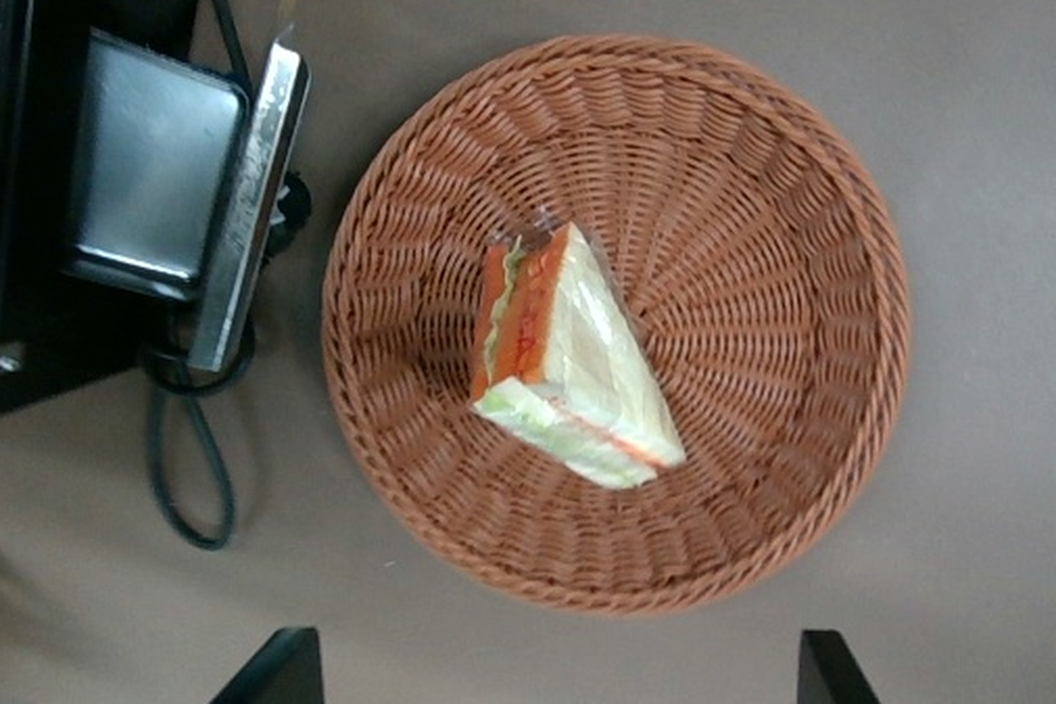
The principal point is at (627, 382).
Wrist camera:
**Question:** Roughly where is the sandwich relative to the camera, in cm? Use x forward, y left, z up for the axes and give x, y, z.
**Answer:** (34.0, 2.5, 0.9)

